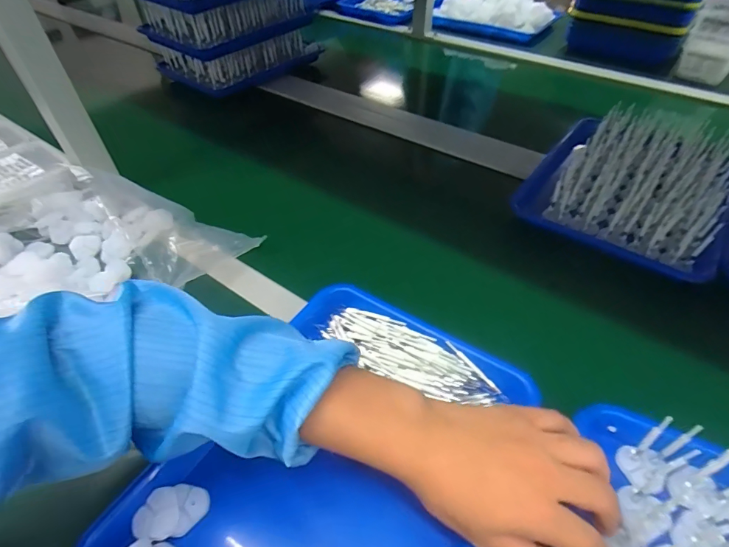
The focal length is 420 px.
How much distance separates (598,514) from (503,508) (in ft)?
0.232

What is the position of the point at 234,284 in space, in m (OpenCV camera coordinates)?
(-0.158, 0.013, 0.506)

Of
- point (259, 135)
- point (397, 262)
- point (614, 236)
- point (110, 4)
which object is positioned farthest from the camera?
point (110, 4)

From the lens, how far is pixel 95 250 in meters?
0.538

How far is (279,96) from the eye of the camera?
837 mm

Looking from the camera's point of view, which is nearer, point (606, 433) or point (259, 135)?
point (606, 433)

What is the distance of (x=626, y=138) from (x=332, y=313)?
1.709ft

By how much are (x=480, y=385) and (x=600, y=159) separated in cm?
41.2

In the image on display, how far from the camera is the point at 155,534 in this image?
0.313m

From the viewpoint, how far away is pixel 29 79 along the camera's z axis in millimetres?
450

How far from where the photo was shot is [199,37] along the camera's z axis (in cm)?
74.0

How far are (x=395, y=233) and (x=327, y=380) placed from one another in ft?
1.713

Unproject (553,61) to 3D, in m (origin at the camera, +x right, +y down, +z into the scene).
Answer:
(0.483, -0.541, 1.064)

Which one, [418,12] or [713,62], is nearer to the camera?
[713,62]

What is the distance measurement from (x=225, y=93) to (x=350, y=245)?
1.287 ft

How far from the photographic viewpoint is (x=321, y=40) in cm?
105.0

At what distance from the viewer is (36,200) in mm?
541

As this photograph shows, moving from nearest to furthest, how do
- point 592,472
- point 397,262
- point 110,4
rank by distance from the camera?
point 592,472
point 397,262
point 110,4

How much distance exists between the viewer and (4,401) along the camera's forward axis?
0.683ft

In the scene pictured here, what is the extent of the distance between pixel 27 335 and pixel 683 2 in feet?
4.312

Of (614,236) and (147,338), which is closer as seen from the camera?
(147,338)

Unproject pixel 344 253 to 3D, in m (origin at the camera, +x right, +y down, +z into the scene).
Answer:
(-0.040, -0.039, 0.837)

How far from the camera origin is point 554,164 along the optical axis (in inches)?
25.40
